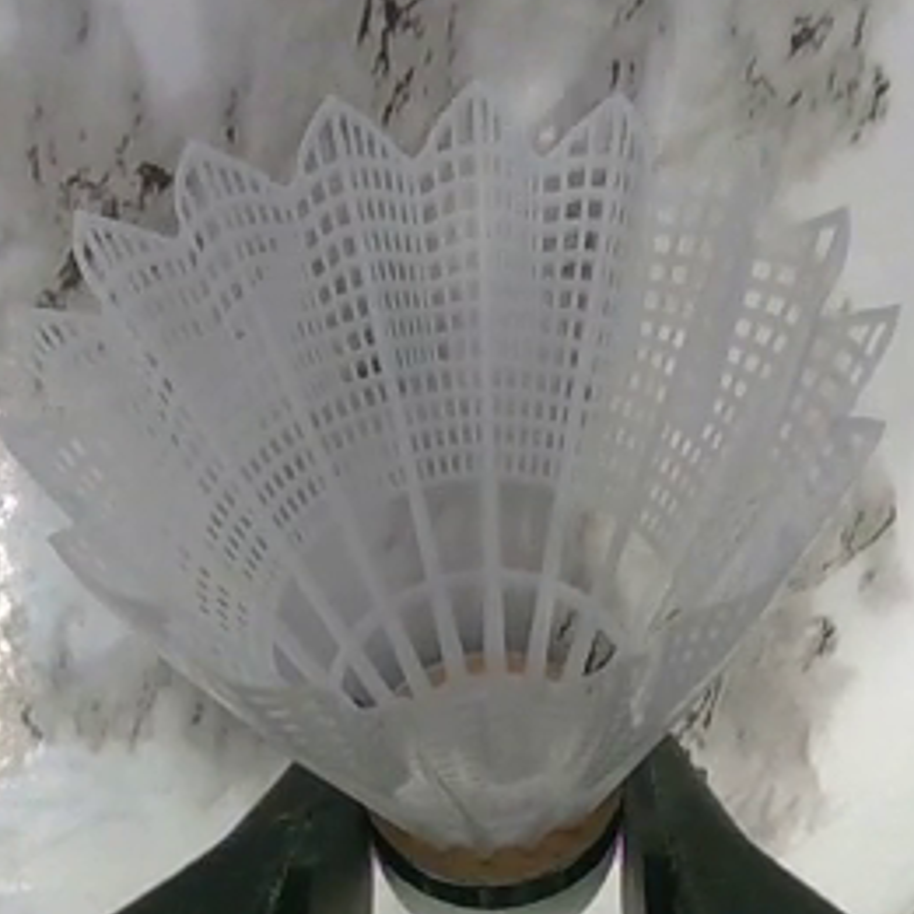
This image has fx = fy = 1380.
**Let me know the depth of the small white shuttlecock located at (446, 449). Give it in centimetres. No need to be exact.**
Approximately 13 centimetres

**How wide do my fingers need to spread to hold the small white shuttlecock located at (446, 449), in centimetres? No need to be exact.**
Approximately 7 centimetres

